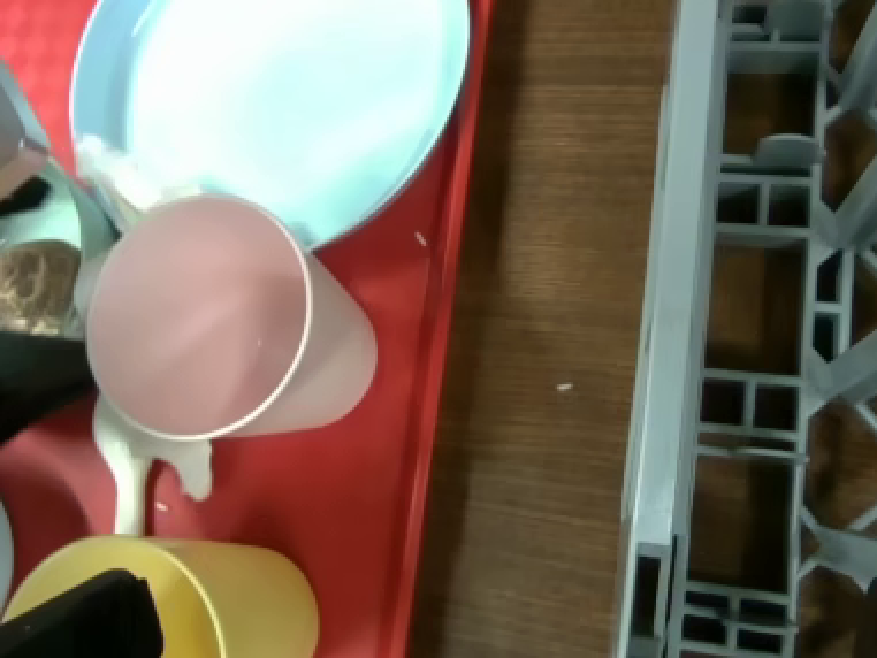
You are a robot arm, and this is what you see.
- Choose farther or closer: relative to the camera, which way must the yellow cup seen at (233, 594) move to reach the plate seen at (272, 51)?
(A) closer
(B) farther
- B
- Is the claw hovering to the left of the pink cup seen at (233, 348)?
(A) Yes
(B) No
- B
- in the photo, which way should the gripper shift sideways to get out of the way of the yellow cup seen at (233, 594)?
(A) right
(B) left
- A
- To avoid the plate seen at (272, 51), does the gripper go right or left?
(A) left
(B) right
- B
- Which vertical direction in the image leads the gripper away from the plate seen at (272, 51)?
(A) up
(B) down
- B
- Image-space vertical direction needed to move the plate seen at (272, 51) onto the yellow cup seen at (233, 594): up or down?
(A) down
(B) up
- A
